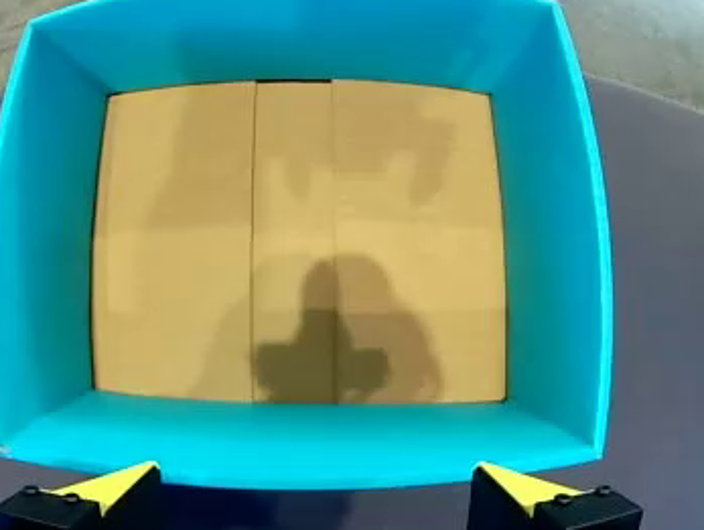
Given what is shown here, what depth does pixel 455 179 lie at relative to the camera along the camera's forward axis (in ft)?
1.165

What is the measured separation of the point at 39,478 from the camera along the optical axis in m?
0.300

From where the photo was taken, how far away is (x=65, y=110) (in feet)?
0.884

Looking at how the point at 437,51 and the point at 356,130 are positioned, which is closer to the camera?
the point at 437,51

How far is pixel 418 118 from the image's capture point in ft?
1.173

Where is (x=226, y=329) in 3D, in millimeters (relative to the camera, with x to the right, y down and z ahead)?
(-100, 51, 328)

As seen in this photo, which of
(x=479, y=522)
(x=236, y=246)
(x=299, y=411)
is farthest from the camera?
(x=236, y=246)

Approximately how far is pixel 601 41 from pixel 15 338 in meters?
1.889

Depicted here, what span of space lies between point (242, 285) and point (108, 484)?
259 millimetres

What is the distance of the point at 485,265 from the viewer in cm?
35.1

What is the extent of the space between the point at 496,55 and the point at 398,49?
7.8 centimetres

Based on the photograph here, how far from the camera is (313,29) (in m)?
0.281

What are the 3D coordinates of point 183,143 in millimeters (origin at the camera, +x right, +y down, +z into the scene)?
(-142, -108, 339)

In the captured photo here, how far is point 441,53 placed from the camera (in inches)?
12.19

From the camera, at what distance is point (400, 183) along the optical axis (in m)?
0.351

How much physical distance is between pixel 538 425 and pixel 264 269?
237 mm

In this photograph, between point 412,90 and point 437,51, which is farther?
point 412,90

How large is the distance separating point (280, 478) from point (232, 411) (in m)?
0.117

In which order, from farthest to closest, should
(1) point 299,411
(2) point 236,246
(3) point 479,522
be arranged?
(2) point 236,246
(1) point 299,411
(3) point 479,522

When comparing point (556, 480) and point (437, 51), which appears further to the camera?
point (556, 480)

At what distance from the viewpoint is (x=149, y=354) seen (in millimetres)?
320

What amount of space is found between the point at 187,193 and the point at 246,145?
0.064 meters

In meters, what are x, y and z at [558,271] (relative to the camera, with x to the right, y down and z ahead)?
(0.139, 0.001, 0.265)
